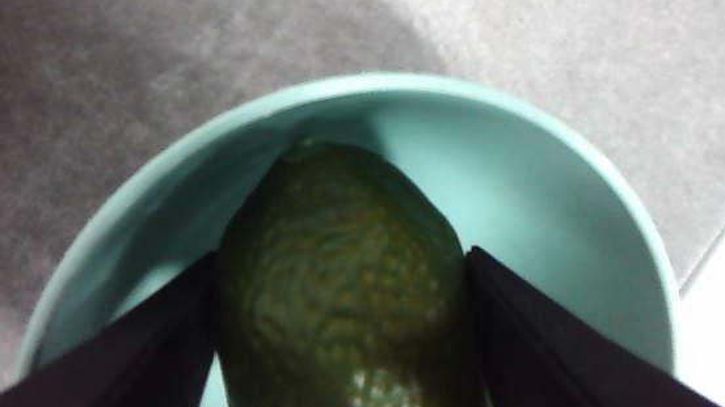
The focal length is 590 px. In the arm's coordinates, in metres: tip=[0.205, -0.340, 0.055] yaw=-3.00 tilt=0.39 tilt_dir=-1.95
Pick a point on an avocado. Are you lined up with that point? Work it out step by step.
Avocado: pixel (344, 299)
Going straight down, the gripper lands at: (350, 266)
Gap right in the picture ≈ -0.007 m
Gap up in the picture ≈ 0.004 m
Picture right, in the arm's axes = (cos(yaw), sin(yaw)) = (cos(-3.00), sin(-3.00)) = (-0.990, -0.141)
Picture up, in the arm's axes = (-sin(yaw), cos(yaw)) = (0.141, -0.990)
Move = gap right · picture right + gap up · picture up = -0.007 · (-0.990, -0.141) + 0.004 · (0.141, -0.990) = (0.007, -0.003) m
Goal = tip + move = (0.205, -0.340) + (0.007, -0.003) = (0.212, -0.343) m
Length of the move = √(0.007² + (-0.003)²) = 0.008 m
Lined up (within 0.02 m)? 0.008 < 0.02, so yes
